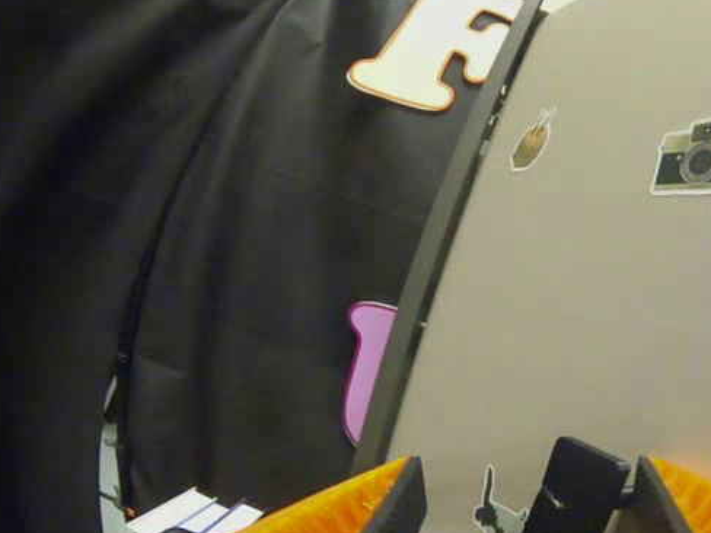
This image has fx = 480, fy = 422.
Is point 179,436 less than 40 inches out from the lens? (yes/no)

Yes

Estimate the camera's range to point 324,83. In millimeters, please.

Maybe 666 millimeters.

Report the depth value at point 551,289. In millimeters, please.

Depth: 199 millimeters.

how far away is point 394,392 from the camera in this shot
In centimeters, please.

30.6 centimeters or so.

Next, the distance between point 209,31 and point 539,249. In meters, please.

Looks like 0.557 meters.

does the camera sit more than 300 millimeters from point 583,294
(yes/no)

No

